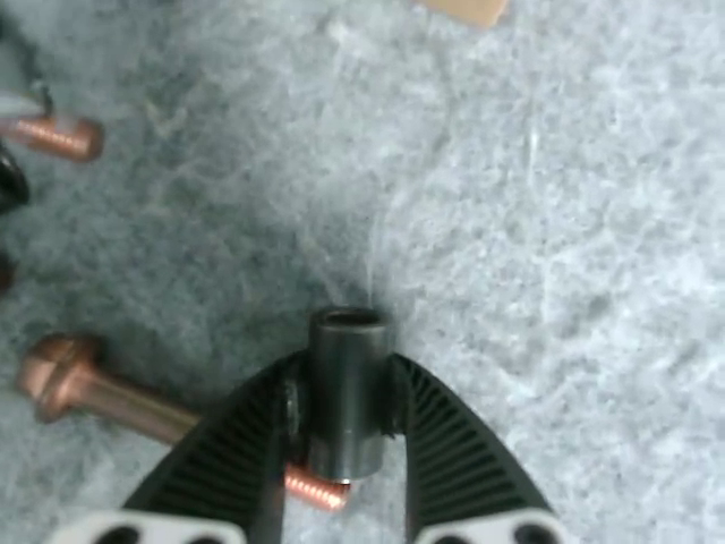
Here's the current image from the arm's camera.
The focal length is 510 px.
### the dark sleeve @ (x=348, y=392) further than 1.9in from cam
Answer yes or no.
yes

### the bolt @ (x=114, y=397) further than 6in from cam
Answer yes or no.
no

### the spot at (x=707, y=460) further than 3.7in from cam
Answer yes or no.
yes

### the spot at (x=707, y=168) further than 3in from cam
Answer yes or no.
yes

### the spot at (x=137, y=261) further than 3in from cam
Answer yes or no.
yes

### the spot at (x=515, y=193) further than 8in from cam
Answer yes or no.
no

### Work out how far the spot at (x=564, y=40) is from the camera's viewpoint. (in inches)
roughly 4.9in

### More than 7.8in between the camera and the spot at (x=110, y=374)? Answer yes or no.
no

